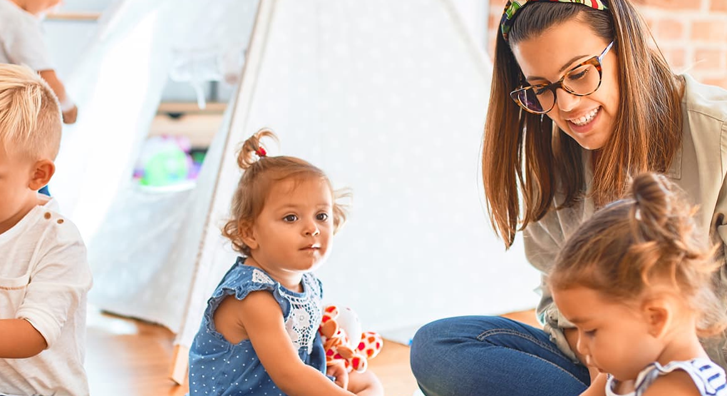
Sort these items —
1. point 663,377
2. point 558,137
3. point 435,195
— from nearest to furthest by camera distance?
1. point 663,377
2. point 558,137
3. point 435,195

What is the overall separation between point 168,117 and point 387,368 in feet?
9.98

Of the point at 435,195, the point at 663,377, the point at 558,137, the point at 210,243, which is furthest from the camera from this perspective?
the point at 435,195

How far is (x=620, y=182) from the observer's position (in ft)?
4.22

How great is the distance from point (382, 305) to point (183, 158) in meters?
1.44

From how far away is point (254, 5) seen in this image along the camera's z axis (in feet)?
7.65

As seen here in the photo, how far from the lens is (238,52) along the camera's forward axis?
7.59 feet

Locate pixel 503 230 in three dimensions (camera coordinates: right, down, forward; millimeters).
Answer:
(199, 47, 1465)

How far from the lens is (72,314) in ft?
4.94

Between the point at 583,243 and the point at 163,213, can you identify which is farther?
the point at 163,213

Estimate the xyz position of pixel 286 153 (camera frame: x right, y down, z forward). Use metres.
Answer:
(-0.17, -0.10, 2.29)

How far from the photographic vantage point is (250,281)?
1.49 meters

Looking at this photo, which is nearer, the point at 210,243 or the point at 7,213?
the point at 7,213

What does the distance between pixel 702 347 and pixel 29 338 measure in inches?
34.9

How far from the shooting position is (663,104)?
4.31 ft

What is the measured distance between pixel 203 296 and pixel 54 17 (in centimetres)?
319

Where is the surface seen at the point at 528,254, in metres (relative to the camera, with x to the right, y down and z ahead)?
(0.25, 0.09, 1.57)

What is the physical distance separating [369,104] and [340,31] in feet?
0.57

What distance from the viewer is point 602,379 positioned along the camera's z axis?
3.72 ft

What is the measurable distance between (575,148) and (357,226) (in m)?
0.95

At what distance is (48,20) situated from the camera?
4830 millimetres

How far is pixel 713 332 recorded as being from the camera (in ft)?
3.47

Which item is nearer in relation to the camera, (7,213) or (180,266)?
(7,213)
